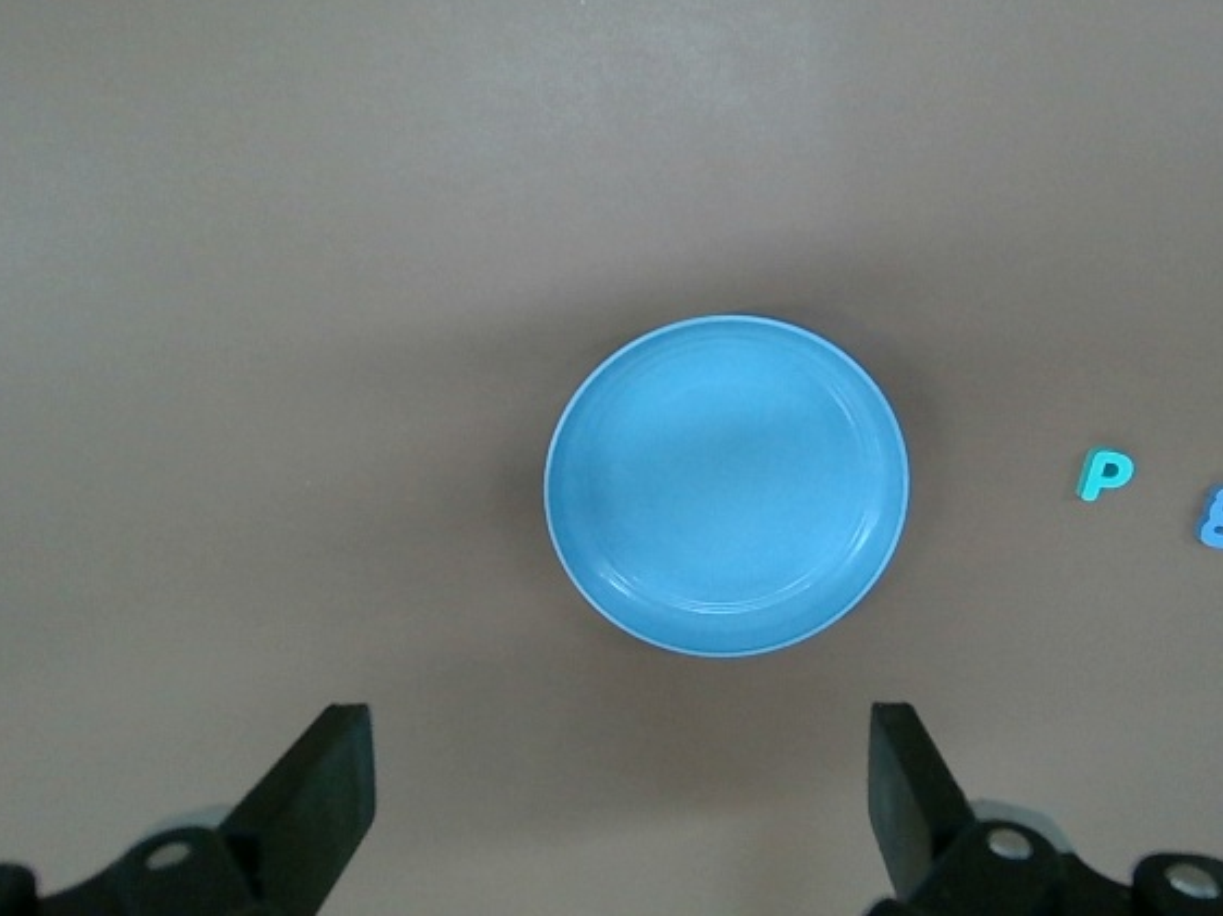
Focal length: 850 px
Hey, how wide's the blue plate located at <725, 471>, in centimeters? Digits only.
19.8
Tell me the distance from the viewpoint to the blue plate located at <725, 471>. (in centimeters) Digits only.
47.7
